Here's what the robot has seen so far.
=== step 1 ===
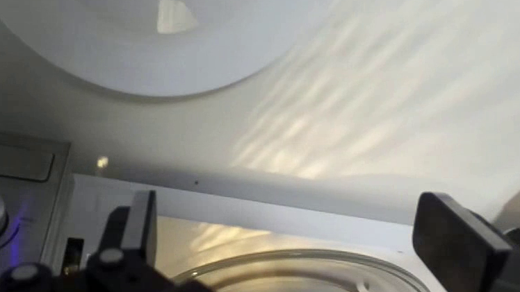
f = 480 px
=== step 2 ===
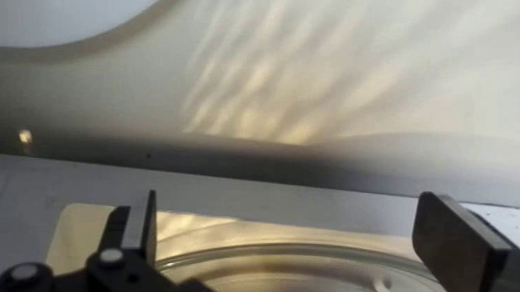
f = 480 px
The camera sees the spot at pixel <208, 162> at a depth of 27.8 cm.
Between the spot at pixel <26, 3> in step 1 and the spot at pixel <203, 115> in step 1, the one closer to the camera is the spot at pixel <26, 3> in step 1.
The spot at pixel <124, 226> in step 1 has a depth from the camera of 12.8 cm.
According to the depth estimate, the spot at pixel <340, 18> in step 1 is 28.4 cm from the camera.
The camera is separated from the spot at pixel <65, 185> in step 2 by 24.2 cm.
